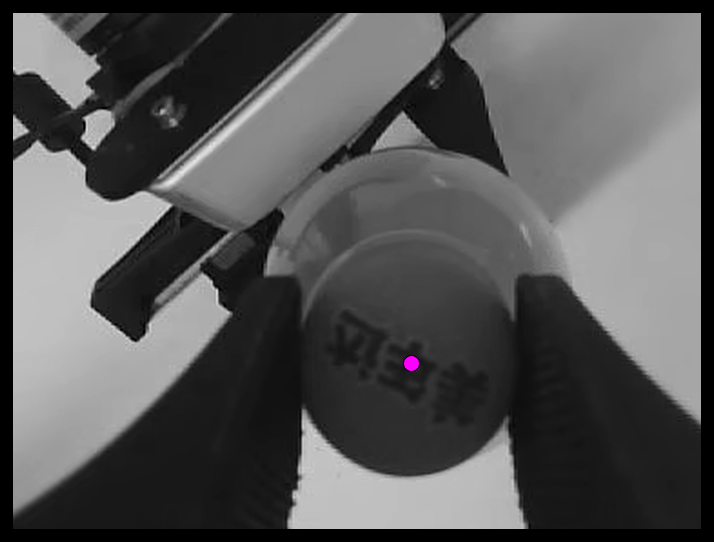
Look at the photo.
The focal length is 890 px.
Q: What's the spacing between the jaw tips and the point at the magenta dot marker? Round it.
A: 1 centimetre
